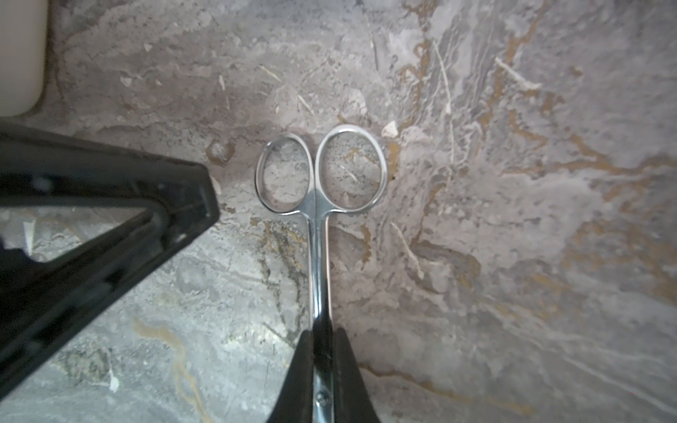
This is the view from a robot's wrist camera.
depth to the scissors located at (319, 256) ... 0.097 m.
the point at (232, 387) or the point at (405, 107) nearer camera ... The point at (405, 107).
the point at (231, 200) range from camera ... 0.107 m.
camera range to the point at (464, 46) ... 0.085 m.
the point at (424, 376) depth (from camera) ... 0.092 m.
depth reading for the point at (355, 251) ... 0.096 m.
depth reading for the point at (585, 54) ... 0.078 m.
measured distance the point at (424, 376) to the scissors located at (319, 256) ... 0.059 m.
